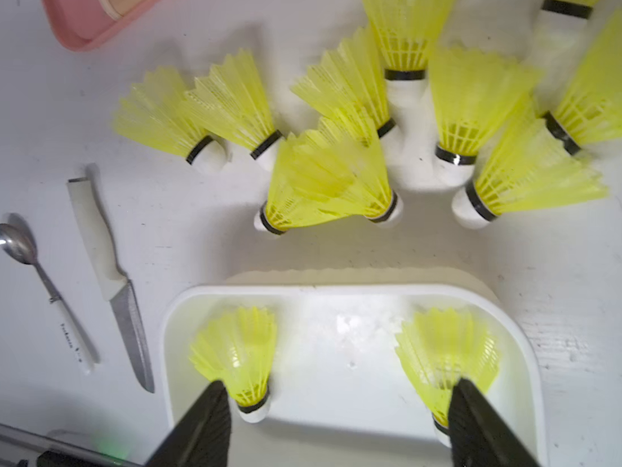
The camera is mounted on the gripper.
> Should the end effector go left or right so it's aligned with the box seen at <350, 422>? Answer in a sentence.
With respect to the fingers, the box seen at <350, 422> is located on the right.
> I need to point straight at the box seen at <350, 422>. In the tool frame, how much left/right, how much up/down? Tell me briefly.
It's 1.3 centimetres to the right and 19.4 centimetres down.
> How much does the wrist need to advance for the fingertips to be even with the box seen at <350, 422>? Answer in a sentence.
Counting only the direction the gripper points, the box seen at <350, 422> is ahead of the jaw tips by 12.2 centimetres.
